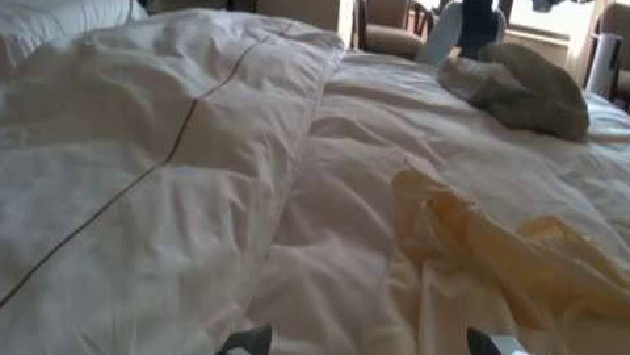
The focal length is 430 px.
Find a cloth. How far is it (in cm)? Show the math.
Position in the image: (525, 92)
Edges: (476, 62), (587, 129)
Span in the image = sqrt((587 - 476)^2 + (129 - 62)^2) = 130 px
Actual span ≈ 37.9 cm
Distance from the camera = focal length * actual span / span in the image = 430 * 37.9 / 130 = 125.4 cm
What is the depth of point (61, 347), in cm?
29.1
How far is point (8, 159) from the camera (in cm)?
51.0
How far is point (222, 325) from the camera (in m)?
0.412
